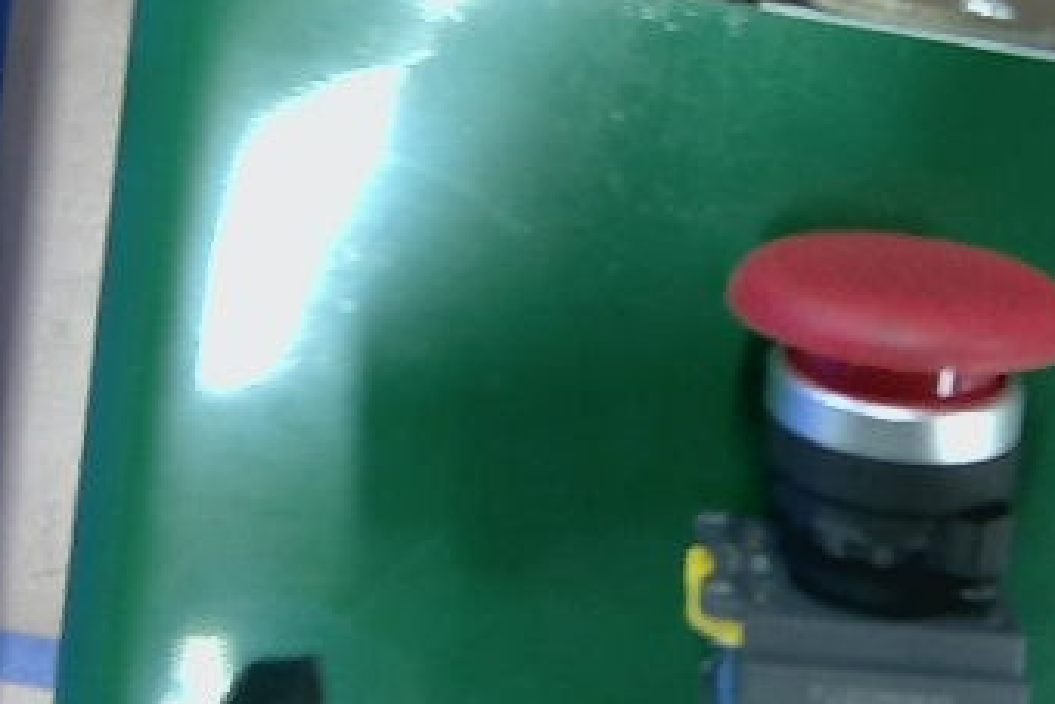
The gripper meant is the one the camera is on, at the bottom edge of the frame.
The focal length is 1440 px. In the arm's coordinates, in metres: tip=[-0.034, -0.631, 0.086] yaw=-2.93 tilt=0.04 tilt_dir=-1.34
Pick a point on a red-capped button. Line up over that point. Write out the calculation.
Red-capped button: at (907, 305)
Where the gripper would land: (764, 663)
Error right in the picture ≈ 0.019 m
Error up in the picture ≈ 0.040 m
Picture right, in the arm's axes = (cos(yaw), sin(yaw)) = (cos(-2.93), sin(-2.93)) = (-0.978, -0.210)
Picture up, in the arm's axes = (-sin(yaw), cos(yaw)) = (0.210, -0.978)
Move = error right × picture right + error up × picture up = 0.019 × (-0.978, -0.210) + 0.040 × (0.210, -0.978) = (-0.010, -0.043) m
Goal = tip + move = (-0.034, -0.631) + (-0.010, -0.043) = (-0.044, -0.674) m
Distance to move = √((-0.010)² + (-0.043)²) = 0.044 m
Lined up to begin with (within 0.02 m)? 0.044 ≥ 0.02, so no
